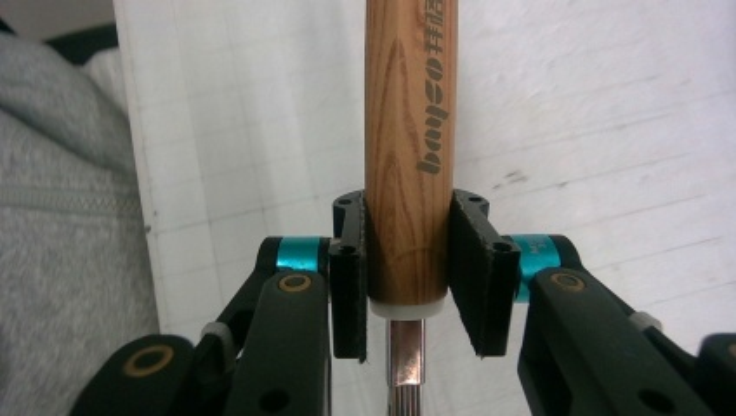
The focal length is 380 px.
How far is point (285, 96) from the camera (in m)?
0.172
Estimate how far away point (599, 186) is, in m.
0.167
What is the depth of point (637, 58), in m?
0.177
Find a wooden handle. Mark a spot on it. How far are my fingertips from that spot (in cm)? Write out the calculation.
Where the fingertips would meet: pixel (397, 229), depth ≈ 11.2 cm
Wooden handle: pixel (412, 25), depth ≈ 8.5 cm
Forward = object depth - fingertip depth = 8.5 - 11.2 = -2.7 cm
Right of the fingertips ≈ 0.1 cm
Down from the fingertips ≈ -4.8 cm
Distance = √(forward² + right² + down²) = √((-2.7)² + 0.1² + (-4.8)²) = 5.5 cm
